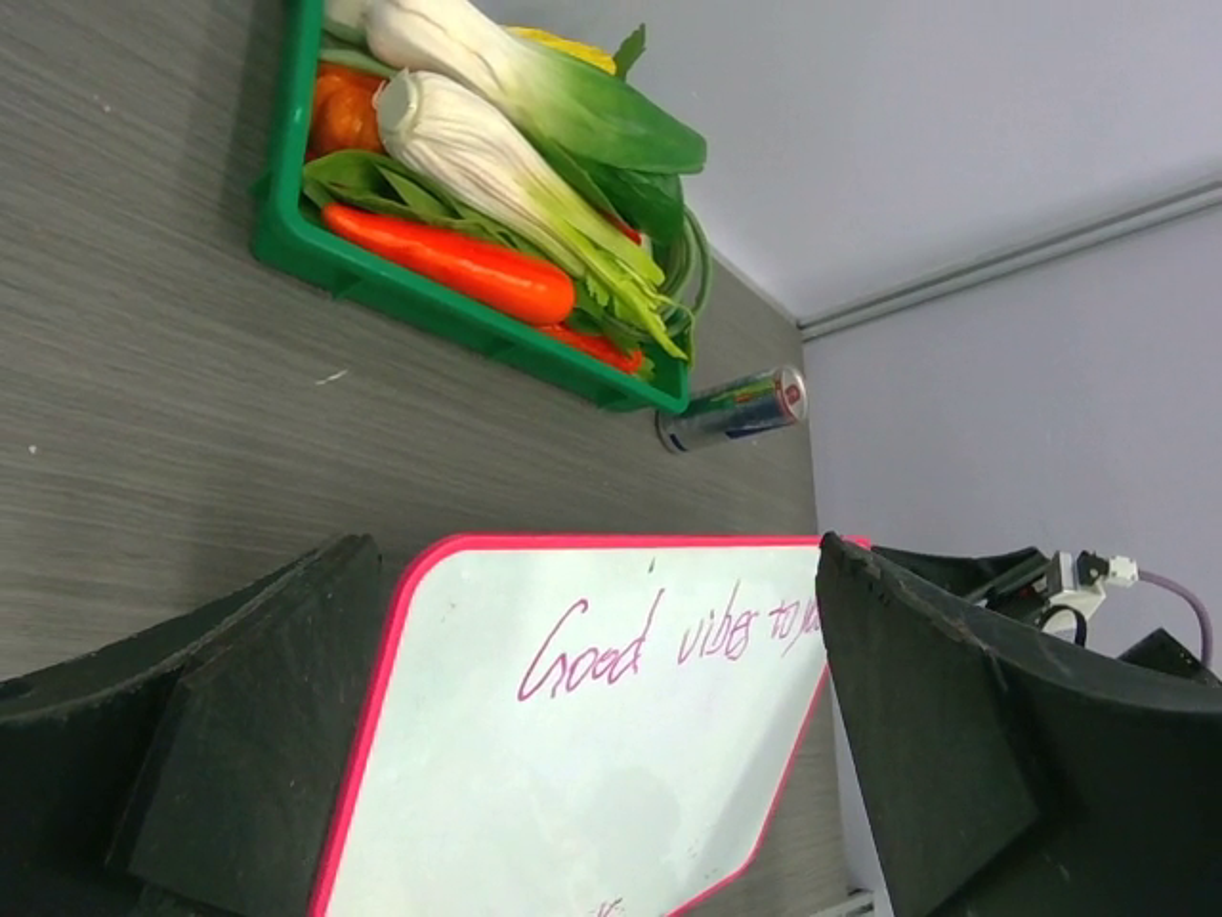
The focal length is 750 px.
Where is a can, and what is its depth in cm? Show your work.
Position in the image: (760, 402)
Opposite edges: (660, 432), (805, 390)
Apparent size = sqrt((805 - 660)^2 + (432 - 390)^2) = 151 px
Actual size ≈ 13.8 cm
Distance from the camera = focal length * actual size / apparent size = 750 * 13.8 / 151 = 68.5 cm
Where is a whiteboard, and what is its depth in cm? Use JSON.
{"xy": [587, 707], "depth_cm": 37.2}
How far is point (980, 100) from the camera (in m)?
0.704
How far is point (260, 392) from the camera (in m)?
0.416
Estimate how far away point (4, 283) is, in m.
0.333
